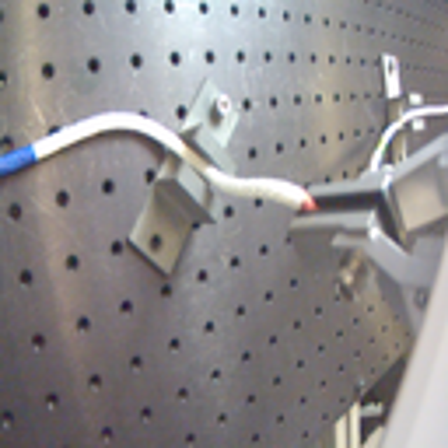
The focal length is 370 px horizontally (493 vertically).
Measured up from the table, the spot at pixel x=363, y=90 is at 0.000 m.
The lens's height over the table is 0.188 m.
